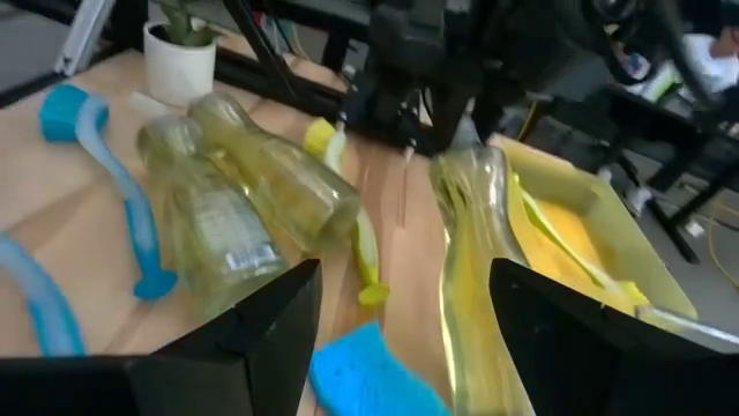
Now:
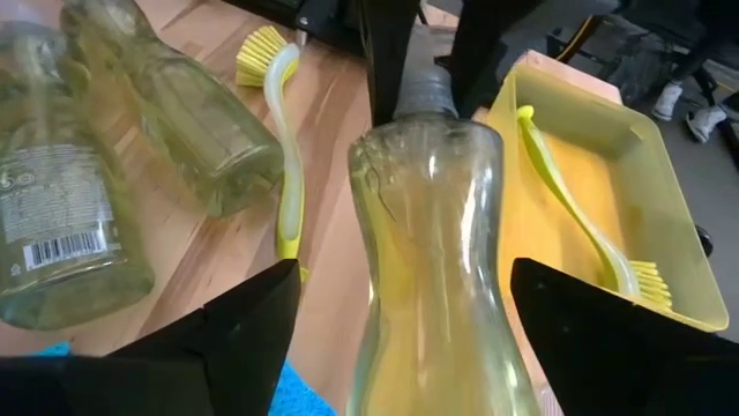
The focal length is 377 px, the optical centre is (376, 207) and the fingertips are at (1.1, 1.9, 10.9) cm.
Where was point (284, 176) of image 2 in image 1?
[357, 222]
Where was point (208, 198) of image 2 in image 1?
[312, 235]
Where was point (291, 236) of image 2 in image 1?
[373, 263]
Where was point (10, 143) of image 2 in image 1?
[193, 191]
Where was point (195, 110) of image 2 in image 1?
[299, 173]
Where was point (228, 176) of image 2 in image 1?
[331, 217]
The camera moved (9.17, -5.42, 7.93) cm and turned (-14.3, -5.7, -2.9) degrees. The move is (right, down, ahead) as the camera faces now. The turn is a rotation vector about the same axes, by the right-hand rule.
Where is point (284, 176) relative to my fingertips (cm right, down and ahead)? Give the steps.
Same point in image 1: (357, 222)
Lens distortion: small
With the camera's turn undone = (357, 222) rotated by (14.3, 5.7, 2.9) degrees = (396, 127)
Parallax in x = 396 - 284 = 112 px
Pixels from centre = 396 - 376 = 20 px
Depth = (focal length · move right - pixels from centre · move ahead) / parallax = (377 · 9.17 - 20 · 7.93) / 112 = (3457.09 - 158.6) / 112 = 3298.49 / 112 = 29.5 cm
Right of the camera = (x - centre x) · depth / focal length = (284 - 376) · 29.5 / 377 = -7.2 cm
Down from the camera = (y - centre y) · depth / focal length = (176 - 207) · 29.5 / 377 = -2.4 cm
Offset = (right, down, depth) - fingertips = (-7.2, -2.4, 29.5) - (1.1, 1.9, 10.9) = (-8.3, -4.3, 18.6) cm
Would closing now pinch that exact spot? no
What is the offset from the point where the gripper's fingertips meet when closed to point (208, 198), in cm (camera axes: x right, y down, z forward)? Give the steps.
Same point in image 1: (312, 235)
Lens distortion: small
With the camera's turn undone = (312, 235) rotated by (14.3, 5.7, 2.9) degrees = (351, 138)
Parallax in x = 351 - 208 = 143 px
Pixels from centre = 351 - 376 = -25 px
Depth = (focal length · move right - pixels from centre · move ahead) / parallax = (377 · 9.17 - (-25) · 7.93) / 143 = (3457.09 - (-198.25)) / 143 = 3655.34 / 143 = 25.6 cm
Right of the camera = (x - centre x) · depth / focal length = (208 - 376) · 25.6 / 377 = -11.4 cm
Down from the camera = (y - centre y) · depth / focal length = (198 - 207) · 25.6 / 377 = -0.6 cm
Offset = (right, down, depth) - fingertips = (-11.4, -0.6, 25.6) - (1.1, 1.9, 10.9) = (-12.5, -2.5, 14.7) cm
Would closing now pinch that exact spot? no
